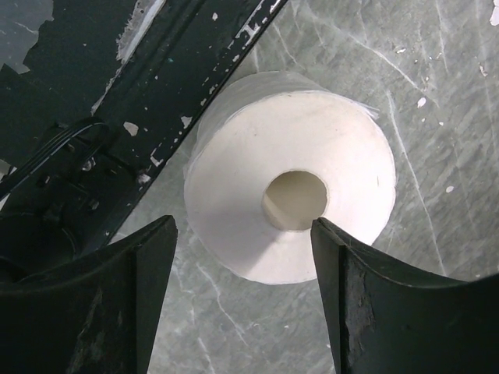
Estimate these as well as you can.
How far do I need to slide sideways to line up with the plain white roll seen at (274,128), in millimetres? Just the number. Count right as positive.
12
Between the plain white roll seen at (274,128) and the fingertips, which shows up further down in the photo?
the fingertips
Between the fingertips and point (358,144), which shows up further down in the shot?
the fingertips
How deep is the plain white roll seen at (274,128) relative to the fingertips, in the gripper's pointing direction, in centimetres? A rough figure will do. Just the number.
3
